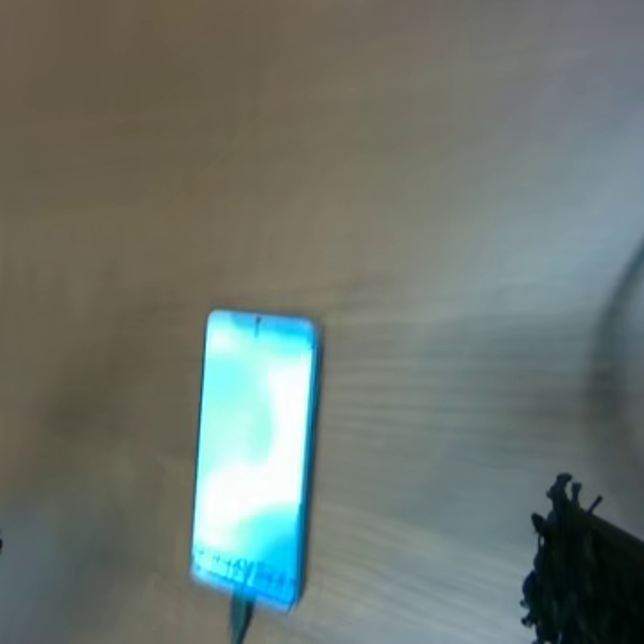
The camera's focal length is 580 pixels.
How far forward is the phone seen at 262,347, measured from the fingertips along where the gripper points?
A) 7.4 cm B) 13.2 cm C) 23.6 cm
C
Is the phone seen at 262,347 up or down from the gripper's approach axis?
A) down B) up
A
